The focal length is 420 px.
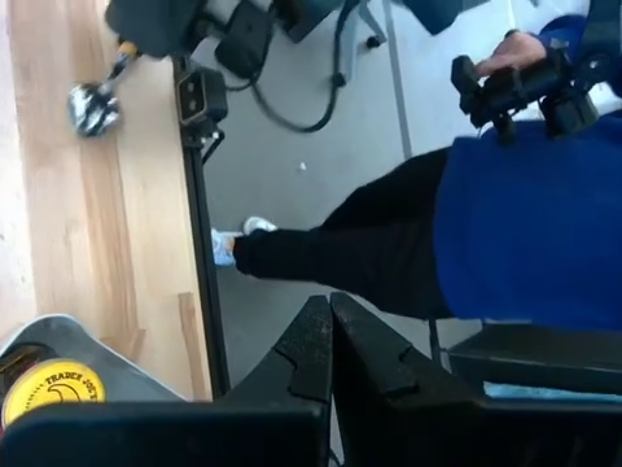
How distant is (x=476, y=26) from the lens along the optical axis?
115.92 inches

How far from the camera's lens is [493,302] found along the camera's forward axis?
751 mm

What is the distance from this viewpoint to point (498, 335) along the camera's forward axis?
2266 millimetres

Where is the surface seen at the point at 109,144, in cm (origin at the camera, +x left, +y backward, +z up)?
(18.1, -36.6, 8.0)

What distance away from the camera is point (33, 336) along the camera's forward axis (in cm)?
25.6

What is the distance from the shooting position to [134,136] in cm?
38.2

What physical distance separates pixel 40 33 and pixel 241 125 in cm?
117.1

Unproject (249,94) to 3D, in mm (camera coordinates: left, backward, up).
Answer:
(227, -1528, 509)

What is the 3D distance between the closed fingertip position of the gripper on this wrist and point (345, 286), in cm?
92.4

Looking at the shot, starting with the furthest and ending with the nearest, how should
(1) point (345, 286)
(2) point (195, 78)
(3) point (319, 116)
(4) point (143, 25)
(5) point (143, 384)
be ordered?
(3) point (319, 116) → (1) point (345, 286) → (2) point (195, 78) → (5) point (143, 384) → (4) point (143, 25)

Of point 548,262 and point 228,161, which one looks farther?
point 228,161

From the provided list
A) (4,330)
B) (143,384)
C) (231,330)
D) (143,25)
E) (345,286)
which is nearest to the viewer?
(143,25)

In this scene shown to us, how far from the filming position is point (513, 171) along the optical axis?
2.284ft

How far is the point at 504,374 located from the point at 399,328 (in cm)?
55.8

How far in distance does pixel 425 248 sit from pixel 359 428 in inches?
31.17

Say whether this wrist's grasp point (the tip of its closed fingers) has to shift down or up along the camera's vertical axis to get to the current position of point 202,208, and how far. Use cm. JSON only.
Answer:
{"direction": "up", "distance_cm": 4.6}

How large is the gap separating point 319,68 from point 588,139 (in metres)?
1.36

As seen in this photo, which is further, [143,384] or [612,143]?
[612,143]

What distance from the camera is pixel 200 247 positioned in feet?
1.36

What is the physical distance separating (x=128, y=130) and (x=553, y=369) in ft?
6.80

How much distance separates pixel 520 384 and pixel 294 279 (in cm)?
147.1

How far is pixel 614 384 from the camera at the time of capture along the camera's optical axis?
175.5 centimetres

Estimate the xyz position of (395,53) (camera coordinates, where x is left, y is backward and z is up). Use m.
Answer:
(-0.441, -2.226, 0.939)

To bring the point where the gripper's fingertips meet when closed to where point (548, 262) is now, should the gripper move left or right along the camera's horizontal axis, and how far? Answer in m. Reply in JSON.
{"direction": "right", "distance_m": 0.355}

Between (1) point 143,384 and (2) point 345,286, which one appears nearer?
(1) point 143,384

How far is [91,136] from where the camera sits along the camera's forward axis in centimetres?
35.6

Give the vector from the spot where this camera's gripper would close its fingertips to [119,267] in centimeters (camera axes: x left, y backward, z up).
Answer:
(17.2, -24.9, -1.0)
